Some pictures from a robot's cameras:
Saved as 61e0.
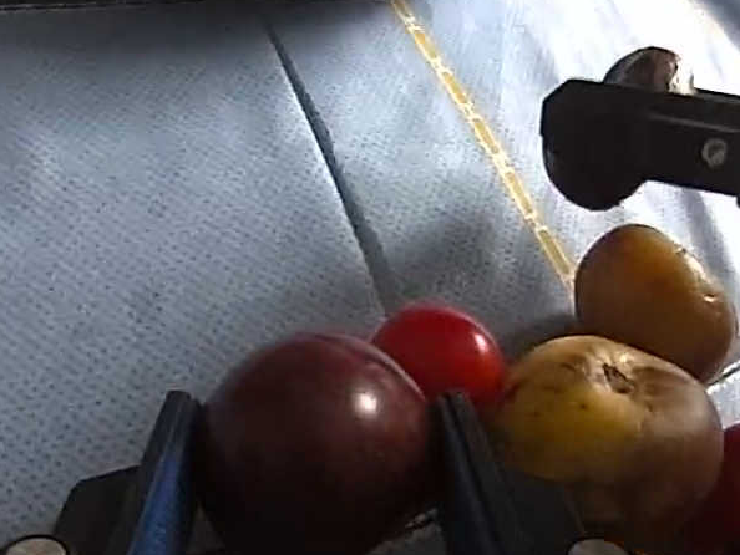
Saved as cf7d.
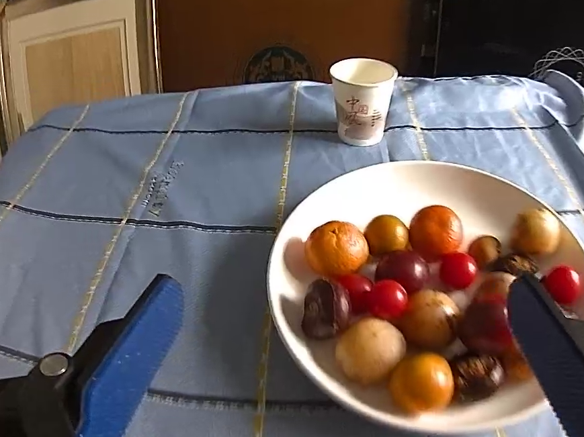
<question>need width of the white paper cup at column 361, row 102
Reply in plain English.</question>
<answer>Measured across, the white paper cup at column 361, row 102 comes to 64mm.</answer>
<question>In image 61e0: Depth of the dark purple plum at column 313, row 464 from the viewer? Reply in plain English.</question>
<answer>Seen from the camera, the dark purple plum at column 313, row 464 lies at a depth of 101mm.</answer>
